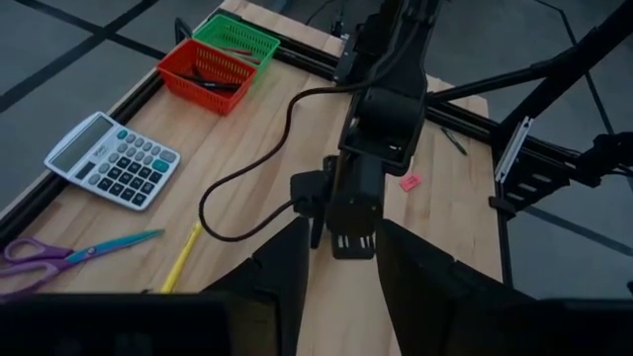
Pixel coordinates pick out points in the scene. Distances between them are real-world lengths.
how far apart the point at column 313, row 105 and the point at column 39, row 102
1.520 meters
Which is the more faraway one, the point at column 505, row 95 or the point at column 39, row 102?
the point at column 505, row 95
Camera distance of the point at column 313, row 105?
0.699 meters
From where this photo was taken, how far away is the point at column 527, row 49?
3.226 meters
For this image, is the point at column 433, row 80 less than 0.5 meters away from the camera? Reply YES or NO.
NO
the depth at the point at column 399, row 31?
0.343 meters
